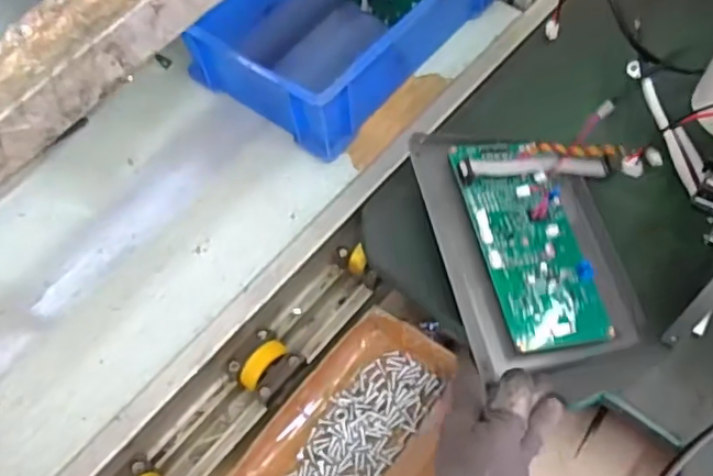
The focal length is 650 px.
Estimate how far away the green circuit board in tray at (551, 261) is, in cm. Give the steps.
Edges: (496, 142), (569, 373)
Actual span ≈ 20.6 cm
Span in pixels = √((569 − 496)² + (373 − 142)²) = 242 px
Distance from the camera = focal length × actual span ÷ span in pixels = 650 × 20.6 ÷ 242 = 55.3 cm
